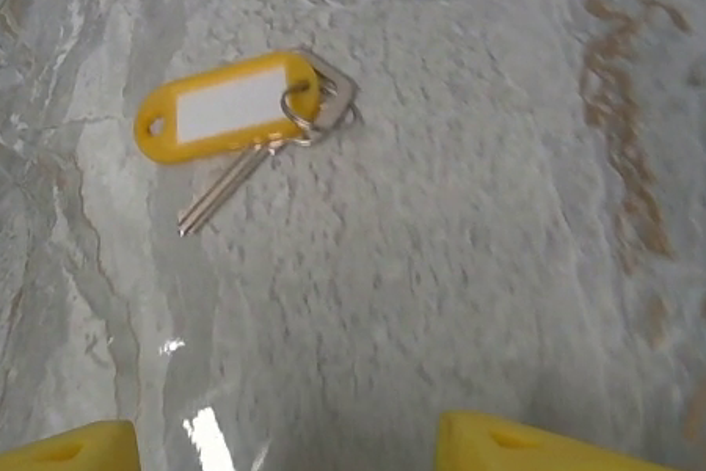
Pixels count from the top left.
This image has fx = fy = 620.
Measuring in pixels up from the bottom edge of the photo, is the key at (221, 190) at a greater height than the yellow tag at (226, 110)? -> no
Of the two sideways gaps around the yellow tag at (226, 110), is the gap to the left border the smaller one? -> yes
